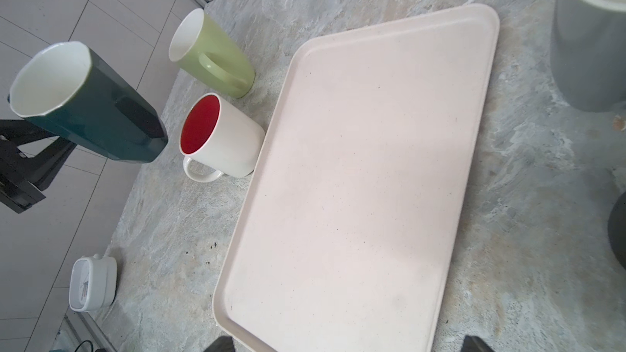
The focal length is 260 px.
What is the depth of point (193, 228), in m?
0.435
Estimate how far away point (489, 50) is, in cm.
25.8
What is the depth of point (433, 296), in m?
0.225
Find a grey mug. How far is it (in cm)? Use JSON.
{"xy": [615, 48], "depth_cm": 13.7}
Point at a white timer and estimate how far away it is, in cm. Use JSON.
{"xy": [93, 283], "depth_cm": 47.5}
